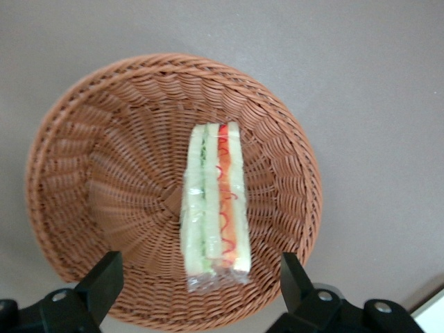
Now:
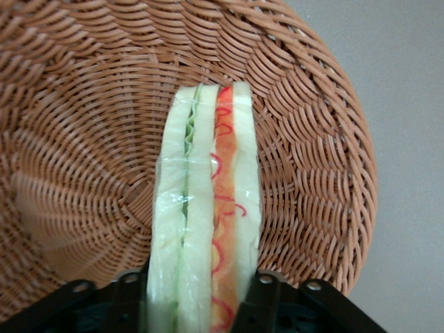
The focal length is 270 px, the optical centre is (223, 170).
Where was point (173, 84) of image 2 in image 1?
[192, 123]
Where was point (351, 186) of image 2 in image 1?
[305, 187]
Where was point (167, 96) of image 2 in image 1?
[188, 130]
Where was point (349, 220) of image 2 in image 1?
[305, 208]
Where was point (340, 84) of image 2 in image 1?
[295, 127]
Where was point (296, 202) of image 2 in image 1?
[276, 198]
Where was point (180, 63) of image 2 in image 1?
[197, 109]
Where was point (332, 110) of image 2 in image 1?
[290, 141]
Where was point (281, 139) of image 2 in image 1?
[264, 156]
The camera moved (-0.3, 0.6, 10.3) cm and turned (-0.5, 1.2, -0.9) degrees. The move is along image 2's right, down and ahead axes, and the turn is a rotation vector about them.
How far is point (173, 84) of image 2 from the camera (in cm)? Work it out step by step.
Match in image 1: (192, 123)
Lens distortion: small
Corrected for the turn = (192, 123) rotated by (0.5, -1.2, 0.9) degrees = (187, 120)
Shift in y = 120 - 84 = 36 px
Pixels from centre = 120 - 170 = -50 px
Depth = (focal length * move down - pixels from centre * move ahead) / shift = (270 * 0.6 - (-50) * 10.3) / 36 = (162 - (-515)) / 36 = 677 / 36 = 18.8 cm
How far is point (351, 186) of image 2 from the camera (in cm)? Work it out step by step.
Match in image 1: (305, 187)
Lens distortion: small
Corrected for the turn = (305, 187) rotated by (0.5, -1.2, 0.9) degrees = (299, 186)
Shift in x = 299 - 351 = -52 px
Pixels from centre = 299 - 223 = 76 px
Depth = (focal length * move right - pixels from centre * move ahead) / shift = (270 * (-0.3) - 76 * 10.3) / (-52) = (-81 - 782.8) / (-52) = -863.8 / (-52) = 16.6 cm
